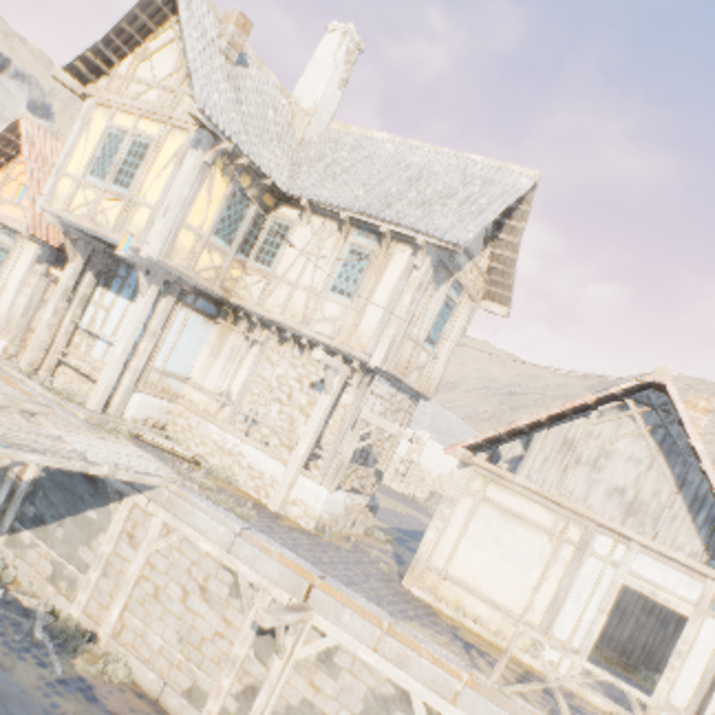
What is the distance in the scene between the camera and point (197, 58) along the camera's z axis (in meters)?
15.2

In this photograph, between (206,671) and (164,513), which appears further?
(164,513)

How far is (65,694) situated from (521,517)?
889 centimetres

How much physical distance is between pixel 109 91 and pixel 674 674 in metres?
17.1

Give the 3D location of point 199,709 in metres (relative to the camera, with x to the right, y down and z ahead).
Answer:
(-2.78, 6.16, 11.99)

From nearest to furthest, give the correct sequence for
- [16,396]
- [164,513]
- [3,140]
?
[164,513] → [16,396] → [3,140]

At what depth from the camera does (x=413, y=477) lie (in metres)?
35.0

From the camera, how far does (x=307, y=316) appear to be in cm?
1683

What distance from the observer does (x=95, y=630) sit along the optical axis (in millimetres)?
13163

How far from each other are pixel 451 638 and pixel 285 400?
7043 mm

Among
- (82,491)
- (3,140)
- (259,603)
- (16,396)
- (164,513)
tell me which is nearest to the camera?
(259,603)

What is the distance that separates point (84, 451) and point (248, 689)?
4.98m

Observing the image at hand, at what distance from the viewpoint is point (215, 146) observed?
15.4 metres

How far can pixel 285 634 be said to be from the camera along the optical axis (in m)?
11.7

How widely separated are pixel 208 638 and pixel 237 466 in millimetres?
5303

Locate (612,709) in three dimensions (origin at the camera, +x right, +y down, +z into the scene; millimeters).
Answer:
(4549, 6342, 12634)

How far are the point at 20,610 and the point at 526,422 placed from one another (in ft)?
33.9

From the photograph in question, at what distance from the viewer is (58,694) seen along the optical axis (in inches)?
436

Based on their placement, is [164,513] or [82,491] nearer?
[164,513]

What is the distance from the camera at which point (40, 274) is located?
1935 centimetres

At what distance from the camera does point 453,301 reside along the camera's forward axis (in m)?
17.9

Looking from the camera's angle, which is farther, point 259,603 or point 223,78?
point 223,78

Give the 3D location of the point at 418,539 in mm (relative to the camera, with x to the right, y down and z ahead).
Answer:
(1871, 5813, 22323)
